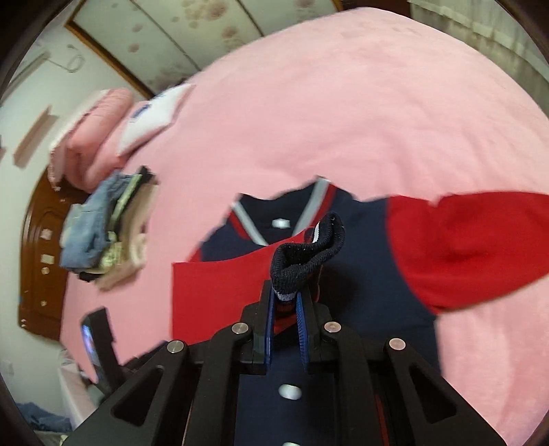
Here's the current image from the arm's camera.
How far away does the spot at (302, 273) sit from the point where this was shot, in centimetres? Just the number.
9.6
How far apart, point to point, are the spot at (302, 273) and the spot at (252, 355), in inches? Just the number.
1.8
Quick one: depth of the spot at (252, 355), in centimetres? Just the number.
6.3
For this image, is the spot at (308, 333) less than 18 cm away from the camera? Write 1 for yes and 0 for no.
1
